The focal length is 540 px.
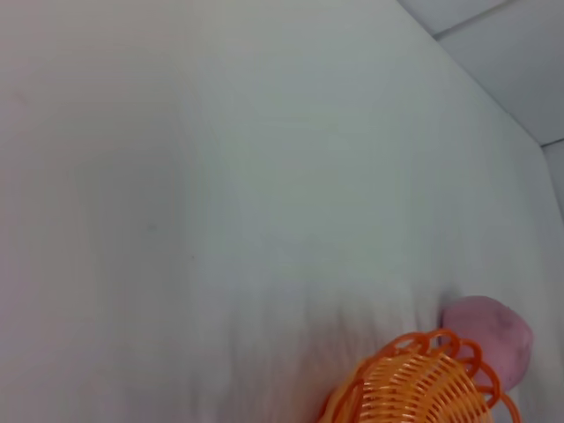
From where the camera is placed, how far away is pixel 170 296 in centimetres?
18.9

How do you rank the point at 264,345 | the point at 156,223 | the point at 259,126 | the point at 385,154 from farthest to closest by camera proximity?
the point at 385,154 > the point at 259,126 > the point at 264,345 > the point at 156,223

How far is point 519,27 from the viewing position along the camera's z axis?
0.497 meters

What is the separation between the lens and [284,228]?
9.90 inches

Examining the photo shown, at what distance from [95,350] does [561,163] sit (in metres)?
0.740

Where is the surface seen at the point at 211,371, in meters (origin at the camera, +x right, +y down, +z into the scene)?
(-0.023, 0.057, 0.194)

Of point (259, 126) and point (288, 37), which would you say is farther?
point (288, 37)

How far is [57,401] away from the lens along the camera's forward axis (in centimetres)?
14.8

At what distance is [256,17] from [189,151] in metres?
0.105

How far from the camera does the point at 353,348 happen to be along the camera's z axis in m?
0.269

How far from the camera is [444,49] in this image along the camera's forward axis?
527 millimetres

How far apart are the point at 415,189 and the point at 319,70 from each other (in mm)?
120

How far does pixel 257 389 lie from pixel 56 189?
106 mm

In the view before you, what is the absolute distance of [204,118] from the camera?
0.229m

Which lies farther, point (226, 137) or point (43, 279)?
point (226, 137)

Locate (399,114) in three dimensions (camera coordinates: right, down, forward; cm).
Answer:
(9.2, -7.5, 40.1)

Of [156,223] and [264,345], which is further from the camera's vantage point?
[264,345]

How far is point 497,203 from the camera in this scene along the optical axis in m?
0.535

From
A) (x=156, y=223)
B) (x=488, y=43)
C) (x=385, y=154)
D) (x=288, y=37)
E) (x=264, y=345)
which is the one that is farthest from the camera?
(x=488, y=43)

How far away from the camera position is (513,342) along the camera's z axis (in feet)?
1.055

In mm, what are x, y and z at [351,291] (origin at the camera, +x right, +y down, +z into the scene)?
(40, 41, 282)

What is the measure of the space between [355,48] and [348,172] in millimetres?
107

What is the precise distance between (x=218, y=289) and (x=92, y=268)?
0.177ft
